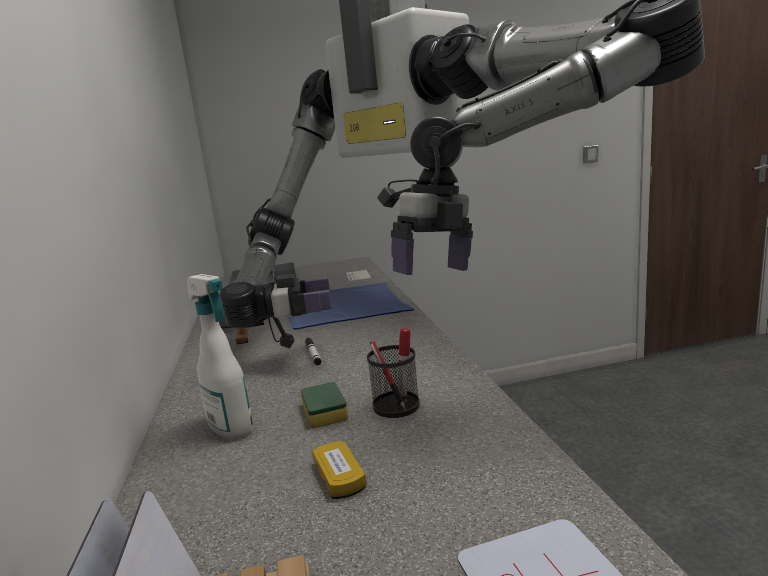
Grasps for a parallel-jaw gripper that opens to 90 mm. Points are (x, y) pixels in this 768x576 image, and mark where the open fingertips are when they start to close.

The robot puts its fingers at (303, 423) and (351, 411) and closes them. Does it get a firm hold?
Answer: Yes

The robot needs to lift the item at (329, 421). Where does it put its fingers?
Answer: [[299, 414], [348, 403]]

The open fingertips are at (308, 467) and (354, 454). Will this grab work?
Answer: Yes

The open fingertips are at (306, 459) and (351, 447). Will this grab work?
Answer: No

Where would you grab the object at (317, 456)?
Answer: [[313, 481], [362, 465]]

